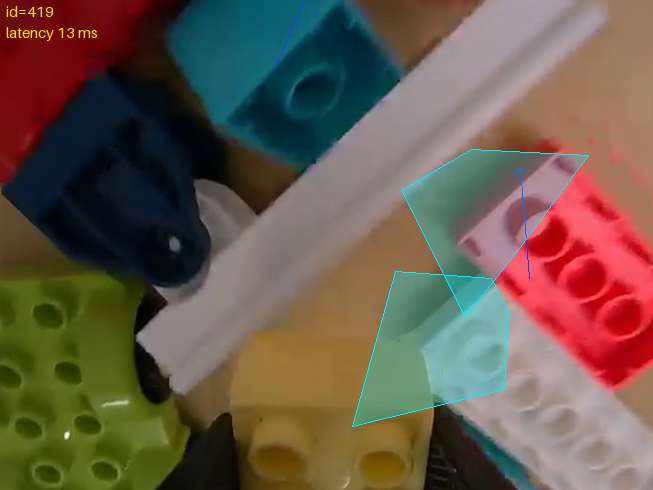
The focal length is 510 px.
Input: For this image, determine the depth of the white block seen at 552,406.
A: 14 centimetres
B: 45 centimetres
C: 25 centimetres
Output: A
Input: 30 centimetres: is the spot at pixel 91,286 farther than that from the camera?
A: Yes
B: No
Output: B
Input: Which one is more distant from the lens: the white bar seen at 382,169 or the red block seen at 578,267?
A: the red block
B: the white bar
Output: A
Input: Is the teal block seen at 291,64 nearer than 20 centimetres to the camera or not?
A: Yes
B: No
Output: A
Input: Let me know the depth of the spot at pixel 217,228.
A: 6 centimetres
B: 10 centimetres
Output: B
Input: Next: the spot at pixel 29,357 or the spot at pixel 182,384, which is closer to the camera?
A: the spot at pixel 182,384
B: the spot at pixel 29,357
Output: A
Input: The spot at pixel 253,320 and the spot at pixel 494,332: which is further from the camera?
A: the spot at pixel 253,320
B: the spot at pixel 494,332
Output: B
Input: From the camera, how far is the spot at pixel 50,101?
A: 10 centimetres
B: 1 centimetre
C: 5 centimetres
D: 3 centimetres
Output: A
